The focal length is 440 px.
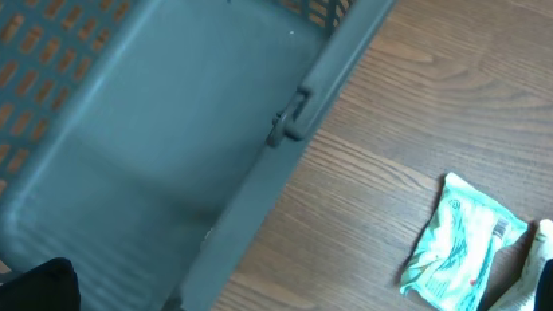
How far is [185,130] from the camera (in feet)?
1.511

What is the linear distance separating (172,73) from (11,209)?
8.53 inches

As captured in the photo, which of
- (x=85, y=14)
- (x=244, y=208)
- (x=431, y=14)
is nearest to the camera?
(x=244, y=208)

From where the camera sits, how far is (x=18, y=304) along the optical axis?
3.14 inches

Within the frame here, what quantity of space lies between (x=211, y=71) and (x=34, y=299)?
0.399 meters

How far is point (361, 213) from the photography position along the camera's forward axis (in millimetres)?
442

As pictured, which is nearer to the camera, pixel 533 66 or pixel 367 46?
pixel 367 46

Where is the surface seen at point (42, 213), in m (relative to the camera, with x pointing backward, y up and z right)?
(-0.467, -0.060, -0.243)

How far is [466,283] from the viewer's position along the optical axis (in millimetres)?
390

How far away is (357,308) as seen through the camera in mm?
430

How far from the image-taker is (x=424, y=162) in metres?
0.441

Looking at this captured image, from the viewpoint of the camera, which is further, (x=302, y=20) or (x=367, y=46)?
(x=302, y=20)

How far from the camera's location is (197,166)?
454 millimetres

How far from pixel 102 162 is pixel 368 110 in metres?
0.285

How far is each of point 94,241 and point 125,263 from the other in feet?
0.130

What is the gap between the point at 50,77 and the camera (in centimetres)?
42.6

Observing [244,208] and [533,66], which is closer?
[244,208]

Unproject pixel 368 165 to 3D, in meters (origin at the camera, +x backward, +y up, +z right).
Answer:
(-0.448, -0.010, 0.095)

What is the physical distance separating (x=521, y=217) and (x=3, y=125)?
0.500 metres

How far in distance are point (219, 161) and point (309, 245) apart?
12.5cm

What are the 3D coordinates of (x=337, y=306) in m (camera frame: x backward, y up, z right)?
(-0.434, -0.148, 0.060)

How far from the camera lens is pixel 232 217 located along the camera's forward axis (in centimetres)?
17.9

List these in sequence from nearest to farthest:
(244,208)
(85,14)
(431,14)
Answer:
(244,208) → (85,14) → (431,14)
